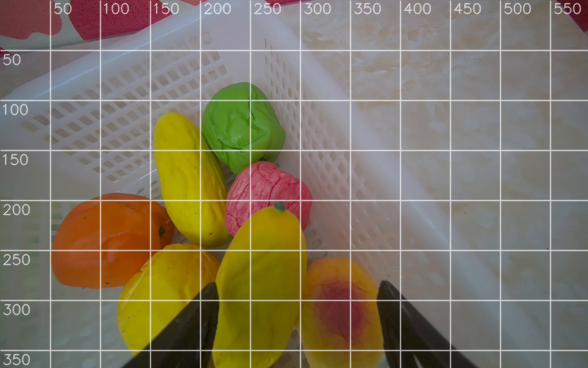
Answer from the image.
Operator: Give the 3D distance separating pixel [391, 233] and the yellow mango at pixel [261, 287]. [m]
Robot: 0.076 m
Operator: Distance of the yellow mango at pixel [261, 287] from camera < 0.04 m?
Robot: no
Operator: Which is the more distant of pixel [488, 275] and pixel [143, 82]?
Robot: pixel [143, 82]
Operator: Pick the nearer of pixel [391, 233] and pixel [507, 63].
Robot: pixel [391, 233]
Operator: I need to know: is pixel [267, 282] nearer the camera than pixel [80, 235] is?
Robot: yes
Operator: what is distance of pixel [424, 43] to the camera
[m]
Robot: 0.272 m
